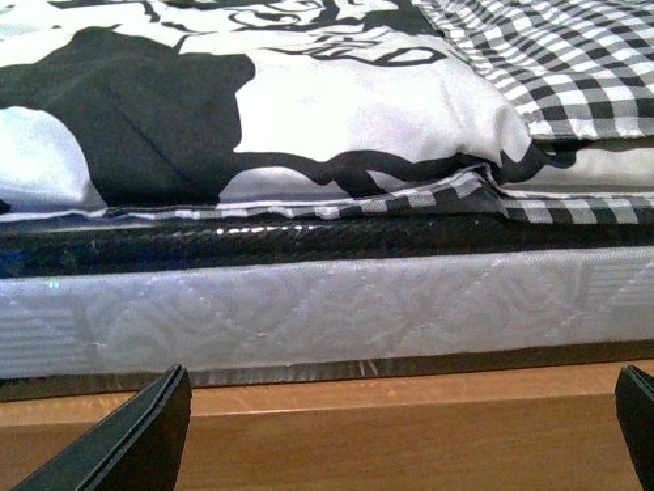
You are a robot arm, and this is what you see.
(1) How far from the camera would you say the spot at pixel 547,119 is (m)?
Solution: 0.261 metres
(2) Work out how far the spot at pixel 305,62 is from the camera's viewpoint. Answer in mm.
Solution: 272 millimetres
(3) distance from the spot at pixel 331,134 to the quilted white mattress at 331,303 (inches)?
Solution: 3.2 inches
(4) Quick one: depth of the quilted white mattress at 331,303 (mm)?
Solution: 255 millimetres
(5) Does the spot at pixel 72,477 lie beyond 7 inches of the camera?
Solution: no
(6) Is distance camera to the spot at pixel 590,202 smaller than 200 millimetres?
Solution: no
